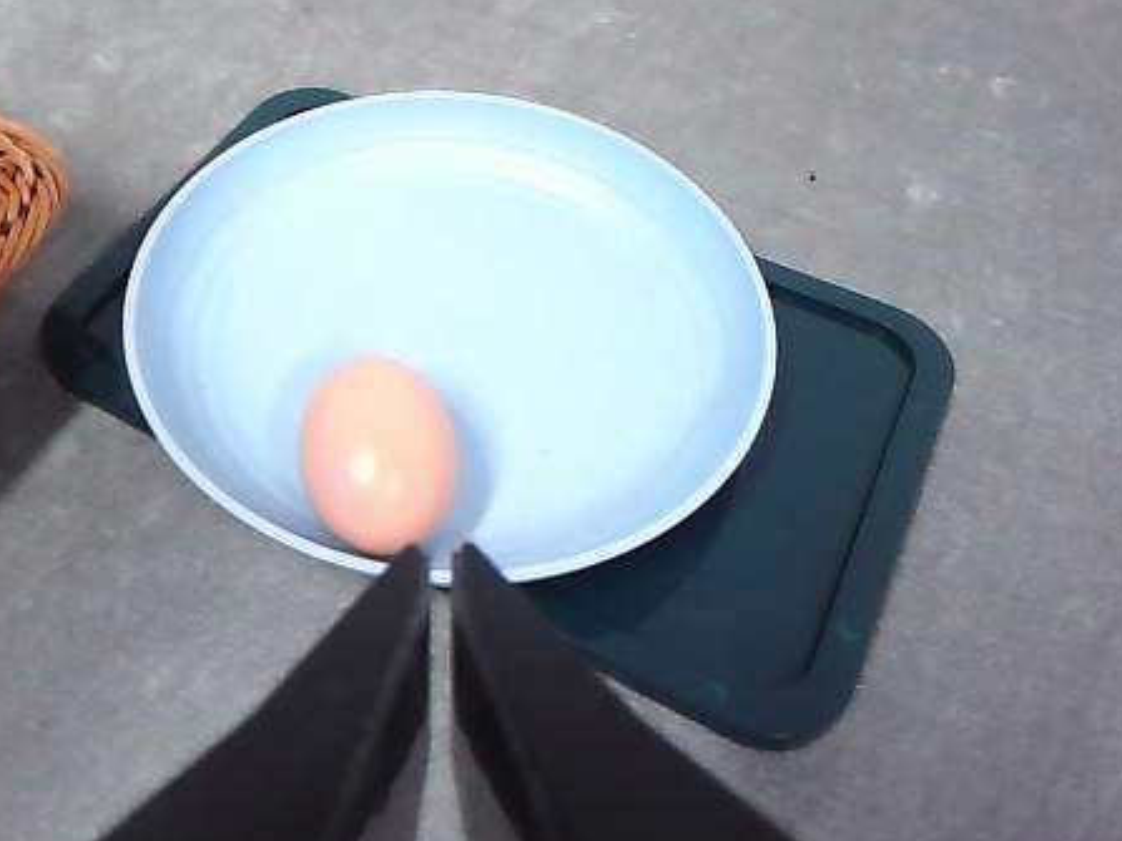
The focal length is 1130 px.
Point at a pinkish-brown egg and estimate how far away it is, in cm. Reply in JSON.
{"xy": [377, 448], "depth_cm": 29.8}
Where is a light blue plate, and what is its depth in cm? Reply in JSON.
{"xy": [490, 239], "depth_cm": 39.9}
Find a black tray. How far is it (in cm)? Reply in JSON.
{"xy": [741, 621], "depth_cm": 31.5}
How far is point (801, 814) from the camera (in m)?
0.286
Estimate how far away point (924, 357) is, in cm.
37.4
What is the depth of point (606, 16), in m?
0.508
